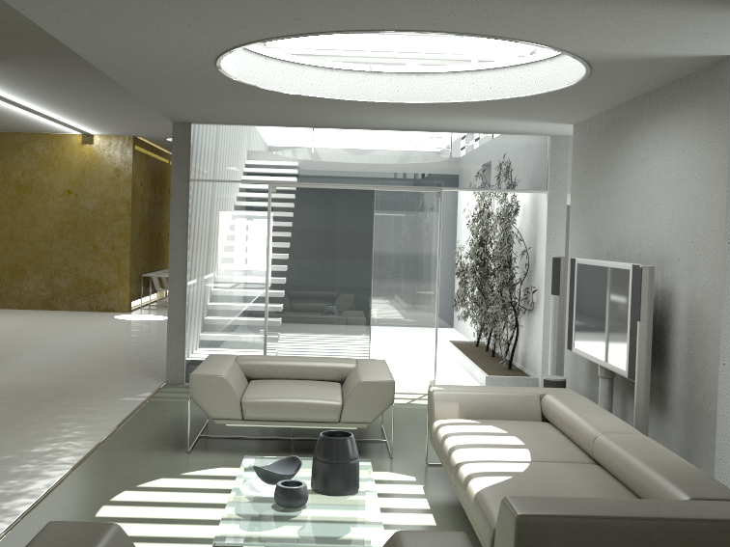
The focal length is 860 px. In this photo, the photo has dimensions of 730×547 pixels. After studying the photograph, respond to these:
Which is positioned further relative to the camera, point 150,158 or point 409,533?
point 150,158

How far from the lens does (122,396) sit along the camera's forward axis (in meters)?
8.05

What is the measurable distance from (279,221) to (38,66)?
3124mm

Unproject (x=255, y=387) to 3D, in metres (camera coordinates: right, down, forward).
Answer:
(-0.83, 0.86, 6.50)

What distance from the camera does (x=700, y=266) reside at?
528 centimetres

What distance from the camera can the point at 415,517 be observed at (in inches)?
194

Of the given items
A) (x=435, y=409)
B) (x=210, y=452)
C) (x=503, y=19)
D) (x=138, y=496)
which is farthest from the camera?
(x=210, y=452)

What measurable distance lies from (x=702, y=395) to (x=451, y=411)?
60.9 inches

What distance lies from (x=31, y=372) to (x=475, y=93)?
223 inches

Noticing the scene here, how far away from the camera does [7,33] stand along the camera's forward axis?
7.50 m

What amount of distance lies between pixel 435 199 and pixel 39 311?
9.69 m

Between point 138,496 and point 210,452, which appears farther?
point 210,452

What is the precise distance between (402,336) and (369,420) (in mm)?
2774

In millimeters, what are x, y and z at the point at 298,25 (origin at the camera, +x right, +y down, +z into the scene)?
(-349, -1308, 4480)

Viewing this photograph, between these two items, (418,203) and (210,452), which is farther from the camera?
(418,203)

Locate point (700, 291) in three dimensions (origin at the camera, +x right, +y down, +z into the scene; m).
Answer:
(2.04, 0.11, 5.27)

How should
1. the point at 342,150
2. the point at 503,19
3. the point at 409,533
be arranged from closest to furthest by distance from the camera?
the point at 409,533 < the point at 503,19 < the point at 342,150

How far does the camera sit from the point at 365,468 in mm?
5189

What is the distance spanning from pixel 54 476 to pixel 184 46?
2834mm

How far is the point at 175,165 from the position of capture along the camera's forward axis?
8.74m

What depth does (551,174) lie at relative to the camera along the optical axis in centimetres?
891

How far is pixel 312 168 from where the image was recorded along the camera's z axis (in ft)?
28.9

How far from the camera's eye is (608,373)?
643cm
